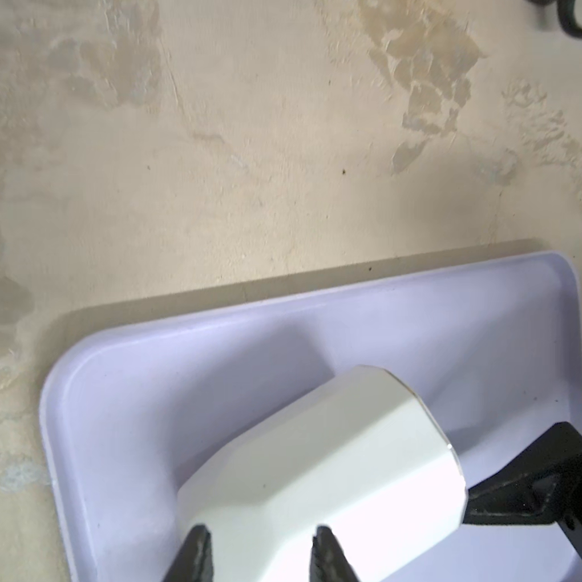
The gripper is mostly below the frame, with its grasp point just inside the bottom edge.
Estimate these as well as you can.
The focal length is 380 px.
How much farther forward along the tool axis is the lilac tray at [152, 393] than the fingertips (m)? 0.094 m
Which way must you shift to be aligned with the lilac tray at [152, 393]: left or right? left
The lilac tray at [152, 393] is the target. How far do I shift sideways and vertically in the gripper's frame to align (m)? 0.057 m to the left / 0.022 m down
